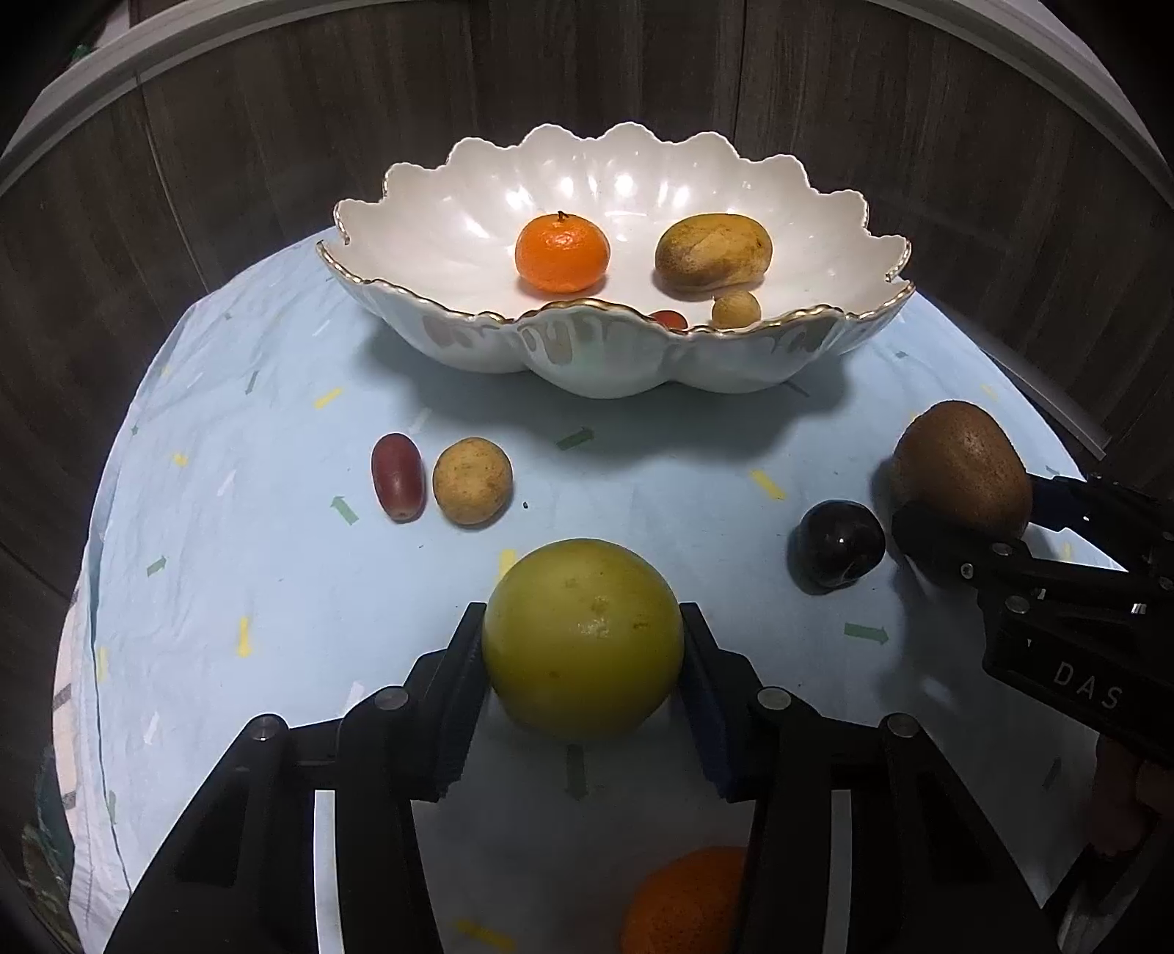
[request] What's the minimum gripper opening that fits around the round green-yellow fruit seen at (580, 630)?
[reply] The round green-yellow fruit seen at (580, 630): about 1.7 inches.
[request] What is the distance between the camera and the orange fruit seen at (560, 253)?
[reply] It's roughly 7.3 inches from the lens.
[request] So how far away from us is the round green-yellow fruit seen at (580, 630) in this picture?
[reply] Estimated at 3.3 inches.
